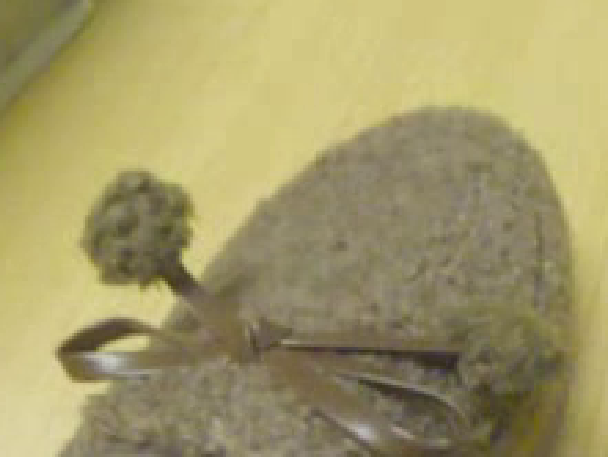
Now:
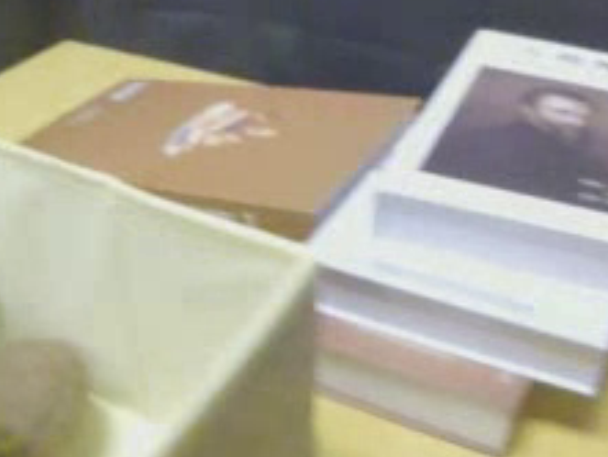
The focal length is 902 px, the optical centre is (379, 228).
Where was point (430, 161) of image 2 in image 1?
out of view
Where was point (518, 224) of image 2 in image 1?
out of view
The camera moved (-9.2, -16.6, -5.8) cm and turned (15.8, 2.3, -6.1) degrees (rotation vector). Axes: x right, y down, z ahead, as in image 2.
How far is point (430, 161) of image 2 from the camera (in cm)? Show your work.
Match in image 1: out of view, so can't triangulate
Estimated depth ≈ 48.3 cm
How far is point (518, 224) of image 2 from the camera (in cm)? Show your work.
Match in image 1: out of view, so can't triangulate
Estimated depth ≈ 43.9 cm
